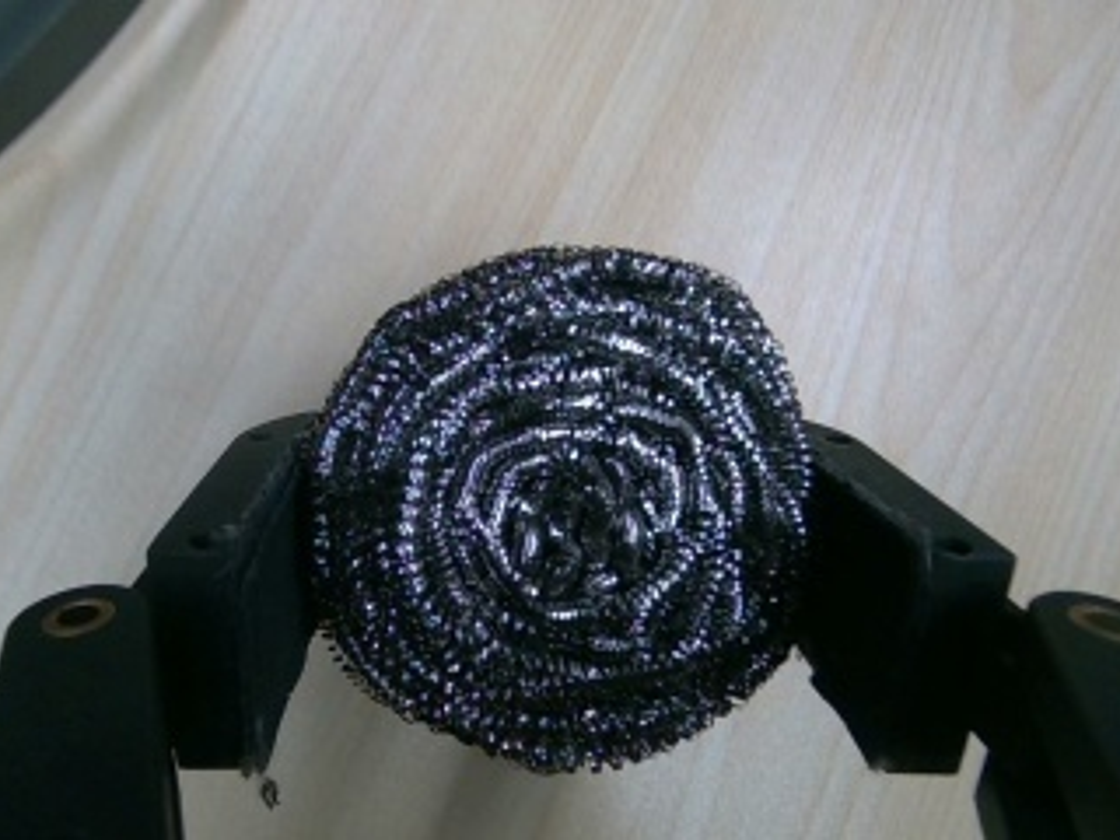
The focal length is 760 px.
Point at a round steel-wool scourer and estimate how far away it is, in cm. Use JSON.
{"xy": [558, 460], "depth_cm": 7.7}
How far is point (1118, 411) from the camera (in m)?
0.147
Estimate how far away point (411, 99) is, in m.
0.145
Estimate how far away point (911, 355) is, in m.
0.145
